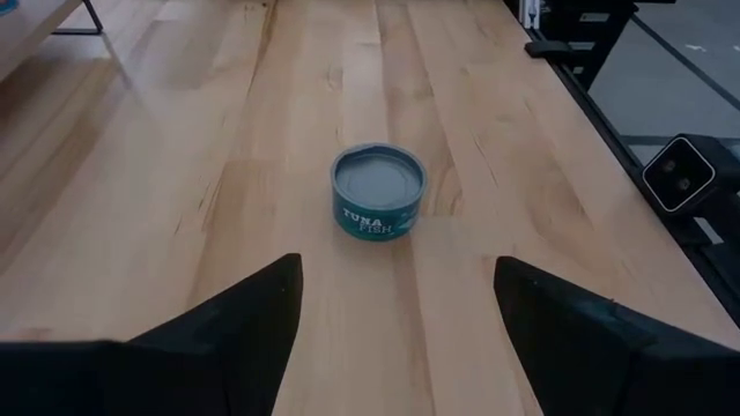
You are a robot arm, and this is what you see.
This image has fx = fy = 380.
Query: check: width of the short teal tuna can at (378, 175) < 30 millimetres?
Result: no
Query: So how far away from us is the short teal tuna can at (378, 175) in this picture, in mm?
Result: 261 millimetres
